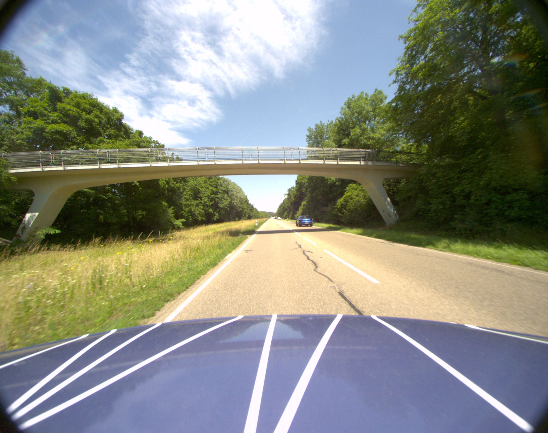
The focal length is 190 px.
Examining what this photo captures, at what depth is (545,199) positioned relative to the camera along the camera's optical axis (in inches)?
353

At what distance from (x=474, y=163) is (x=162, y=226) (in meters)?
34.7

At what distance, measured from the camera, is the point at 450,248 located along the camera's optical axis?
748 cm

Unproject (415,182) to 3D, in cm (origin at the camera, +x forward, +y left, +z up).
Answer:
(1410, -1029, 261)

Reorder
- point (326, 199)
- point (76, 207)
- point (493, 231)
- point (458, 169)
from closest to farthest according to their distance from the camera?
point (493, 231) < point (458, 169) < point (76, 207) < point (326, 199)

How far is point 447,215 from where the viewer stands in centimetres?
1160

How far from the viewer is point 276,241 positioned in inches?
509

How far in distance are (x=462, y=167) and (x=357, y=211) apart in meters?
11.7

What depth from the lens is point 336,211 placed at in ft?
89.6

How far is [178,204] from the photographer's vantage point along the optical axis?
3315 centimetres

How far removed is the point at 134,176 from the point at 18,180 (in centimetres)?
744

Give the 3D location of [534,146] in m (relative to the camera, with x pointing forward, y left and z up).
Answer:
(12.02, -16.21, 4.50)

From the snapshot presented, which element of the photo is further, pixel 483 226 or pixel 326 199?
pixel 326 199

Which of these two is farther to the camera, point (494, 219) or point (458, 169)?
point (458, 169)

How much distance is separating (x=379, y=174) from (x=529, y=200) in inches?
380

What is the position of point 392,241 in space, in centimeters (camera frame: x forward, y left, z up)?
(1068, -654, -130)

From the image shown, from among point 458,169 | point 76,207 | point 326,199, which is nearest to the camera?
point 458,169

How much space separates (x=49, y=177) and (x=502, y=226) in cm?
2828

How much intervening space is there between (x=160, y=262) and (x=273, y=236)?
1093cm

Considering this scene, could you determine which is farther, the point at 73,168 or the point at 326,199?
the point at 326,199

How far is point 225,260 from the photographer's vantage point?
773 cm

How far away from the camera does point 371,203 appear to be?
22425mm

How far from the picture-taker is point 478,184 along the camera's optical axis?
9.71m
